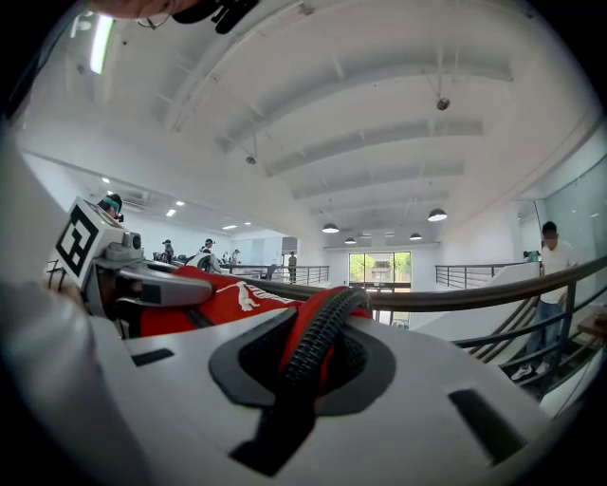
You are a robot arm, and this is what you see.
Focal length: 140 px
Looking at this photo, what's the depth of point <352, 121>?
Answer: approx. 2.26 meters
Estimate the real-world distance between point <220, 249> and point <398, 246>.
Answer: approx. 8.36 meters
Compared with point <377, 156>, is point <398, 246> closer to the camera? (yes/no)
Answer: no
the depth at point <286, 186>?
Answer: approx. 4.86 meters
